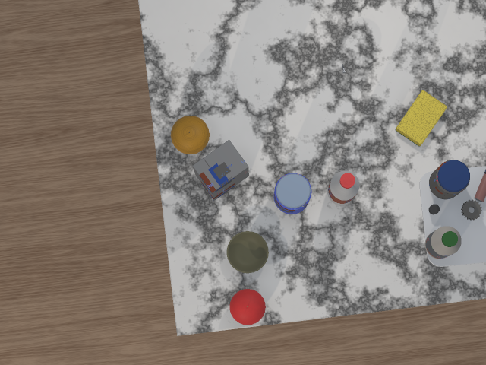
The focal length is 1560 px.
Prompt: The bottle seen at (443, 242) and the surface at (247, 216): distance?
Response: 0.52 m

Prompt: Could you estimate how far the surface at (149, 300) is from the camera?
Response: 3.98 m

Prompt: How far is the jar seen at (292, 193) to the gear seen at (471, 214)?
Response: 0.37 m

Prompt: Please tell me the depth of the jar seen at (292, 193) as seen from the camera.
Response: 3.23 m

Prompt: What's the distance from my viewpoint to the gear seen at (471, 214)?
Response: 3.17 m

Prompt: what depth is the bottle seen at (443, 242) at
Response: 3.00 m

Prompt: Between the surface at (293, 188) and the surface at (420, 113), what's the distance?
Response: 0.34 m

